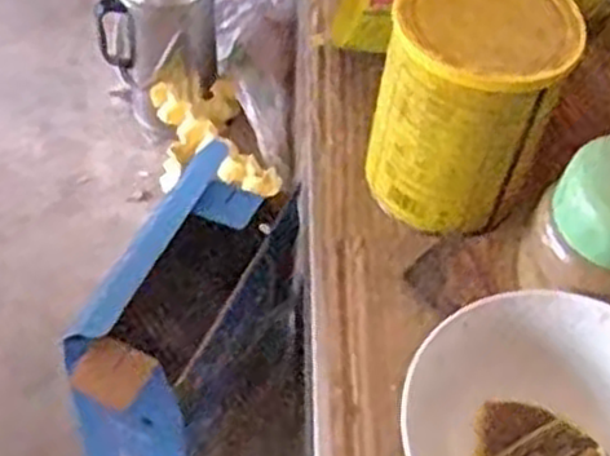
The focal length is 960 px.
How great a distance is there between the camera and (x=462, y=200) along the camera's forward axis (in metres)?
0.56

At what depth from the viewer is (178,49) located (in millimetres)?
1474

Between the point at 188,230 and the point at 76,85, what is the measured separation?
0.66 m

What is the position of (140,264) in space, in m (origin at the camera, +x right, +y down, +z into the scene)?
(-0.179, 0.039, 1.040)

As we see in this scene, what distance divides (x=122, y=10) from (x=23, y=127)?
0.28 meters

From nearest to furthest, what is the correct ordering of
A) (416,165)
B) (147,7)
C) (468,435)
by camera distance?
(468,435), (416,165), (147,7)

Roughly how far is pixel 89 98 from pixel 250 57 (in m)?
0.29

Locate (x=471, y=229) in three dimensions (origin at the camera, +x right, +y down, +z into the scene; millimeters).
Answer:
(100, 1, 582)

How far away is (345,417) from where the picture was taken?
516 millimetres

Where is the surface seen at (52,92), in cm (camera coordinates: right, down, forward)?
(-42.9, -23.1, 162.9)

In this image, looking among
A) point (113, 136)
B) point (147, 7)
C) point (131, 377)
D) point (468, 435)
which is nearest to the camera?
point (468, 435)

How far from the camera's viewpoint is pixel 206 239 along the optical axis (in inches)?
43.32

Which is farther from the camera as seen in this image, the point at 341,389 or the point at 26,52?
the point at 26,52

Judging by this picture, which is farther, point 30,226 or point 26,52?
point 26,52

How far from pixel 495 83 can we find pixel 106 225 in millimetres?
1089

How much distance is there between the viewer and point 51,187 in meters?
1.53

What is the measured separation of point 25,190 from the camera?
1.51 meters

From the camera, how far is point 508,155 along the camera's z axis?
0.53 m

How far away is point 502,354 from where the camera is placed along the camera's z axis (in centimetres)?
49.8

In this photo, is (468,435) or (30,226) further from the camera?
(30,226)

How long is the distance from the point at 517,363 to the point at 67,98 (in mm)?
1268

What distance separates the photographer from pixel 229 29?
5.362ft
